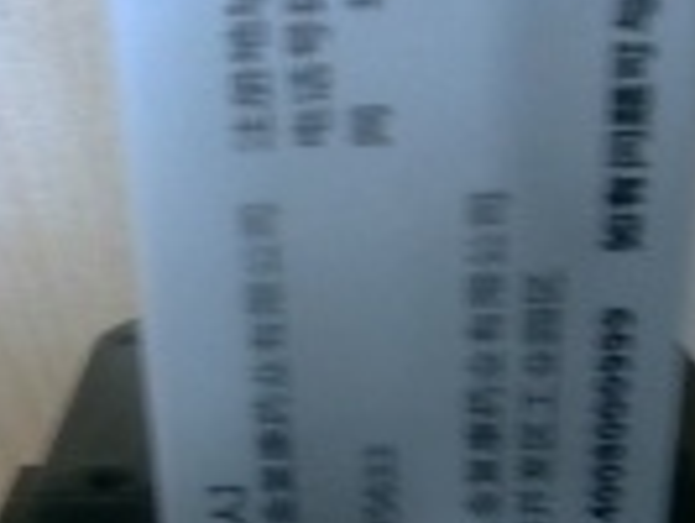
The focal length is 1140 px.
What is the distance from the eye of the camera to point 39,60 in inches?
5.73

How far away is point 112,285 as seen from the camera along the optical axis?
15.6 cm

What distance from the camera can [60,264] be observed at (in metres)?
0.155

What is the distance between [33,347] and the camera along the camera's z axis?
0.159 metres

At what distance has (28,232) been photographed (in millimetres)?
153
